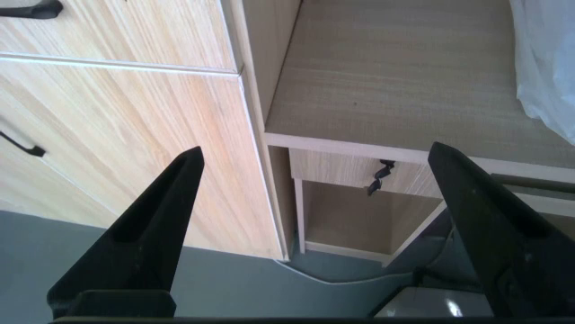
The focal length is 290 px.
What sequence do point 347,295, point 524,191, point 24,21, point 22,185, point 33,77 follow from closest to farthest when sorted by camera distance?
point 24,21 → point 33,77 → point 524,191 → point 22,185 → point 347,295

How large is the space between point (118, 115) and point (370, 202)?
80.4 centimetres

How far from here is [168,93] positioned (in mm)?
343

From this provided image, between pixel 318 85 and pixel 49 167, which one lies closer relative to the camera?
pixel 318 85

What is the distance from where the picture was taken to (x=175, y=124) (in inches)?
15.57

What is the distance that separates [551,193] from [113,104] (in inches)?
25.37

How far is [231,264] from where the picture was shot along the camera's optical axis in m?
1.031

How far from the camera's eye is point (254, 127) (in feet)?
1.261

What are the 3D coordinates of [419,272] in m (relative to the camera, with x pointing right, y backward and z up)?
(0.442, -0.982, -0.342)

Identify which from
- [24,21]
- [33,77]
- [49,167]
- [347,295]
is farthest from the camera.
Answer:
[347,295]

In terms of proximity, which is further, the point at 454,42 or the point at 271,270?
the point at 271,270

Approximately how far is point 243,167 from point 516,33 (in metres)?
0.471

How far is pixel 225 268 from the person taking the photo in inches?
40.28

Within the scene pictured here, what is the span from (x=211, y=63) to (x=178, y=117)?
114 mm

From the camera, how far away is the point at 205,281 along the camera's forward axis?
3.299 ft

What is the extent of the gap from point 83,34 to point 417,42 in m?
0.473

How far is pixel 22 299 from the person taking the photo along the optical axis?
3.429 ft

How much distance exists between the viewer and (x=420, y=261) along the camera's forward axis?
39.30 inches

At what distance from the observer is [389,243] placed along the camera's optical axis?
0.922 m

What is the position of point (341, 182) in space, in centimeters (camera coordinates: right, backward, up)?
(9.5, -51.1, -2.2)

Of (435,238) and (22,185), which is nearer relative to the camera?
(22,185)

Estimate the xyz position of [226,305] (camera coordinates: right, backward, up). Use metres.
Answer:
(-0.195, -0.964, -0.444)

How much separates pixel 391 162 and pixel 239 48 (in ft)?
0.845
